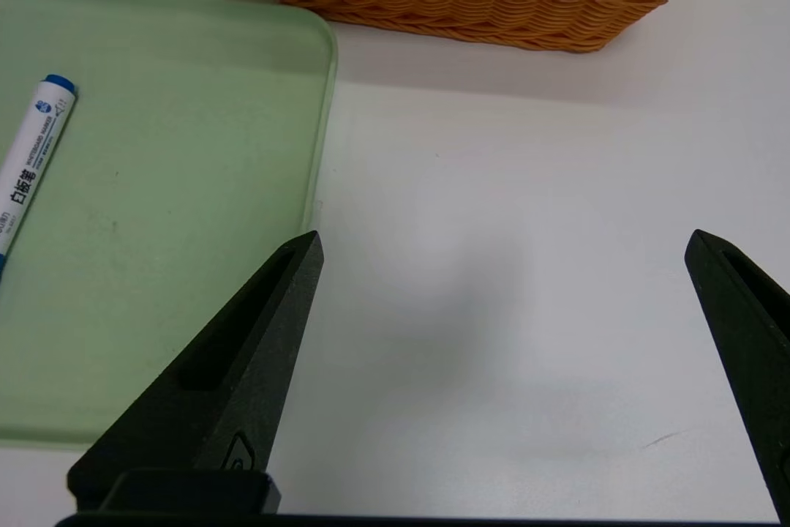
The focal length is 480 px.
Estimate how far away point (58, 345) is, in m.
0.241
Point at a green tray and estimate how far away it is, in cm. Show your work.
Location: (173, 196)
Edges: (24, 222), (306, 222)
Span in pixels = 306 - 24 = 282 px
Actual span ≈ 15.3 cm
Depth = focal length × actual span / span in pixels = 480 × 15.3 / 282 = 26.0 cm
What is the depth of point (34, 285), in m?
0.249
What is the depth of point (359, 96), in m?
0.303
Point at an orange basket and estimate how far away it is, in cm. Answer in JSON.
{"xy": [534, 24], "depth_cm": 29.2}
